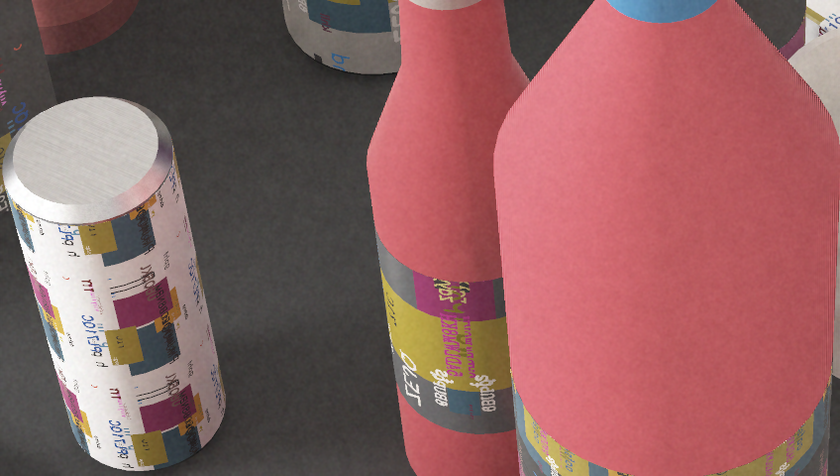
1. Range to the point at (x=747, y=313)?
28.5 inches, roughly.
2. Could you estimate how far the point at (x=189, y=195) is from the camera?
I'd estimate 41.7 inches.
3. I want to know how far the point at (x=92, y=453) is from the camera.
Close to 38.4 inches.
4. I'd like the distance from the camera to the can located at (x=117, y=281).
The camera is 35.4 inches from the can located at (x=117, y=281).
5. Depth of the point at (x=469, y=200) from the viewer?
Its depth is about 33.4 inches.
6. I want to know how far the point at (x=261, y=281) is from the camera.
Depth: 40.5 inches.
7. Taking the point at (x=725, y=208) as the closer one, how much farther is the point at (x=79, y=96)?
The point at (x=79, y=96) sits 15.4 inches further back.
8. Find the real distance, not the image one, between the point at (x=92, y=453) and the can located at (x=117, y=281).
Roughly 3.8 inches in a straight line.
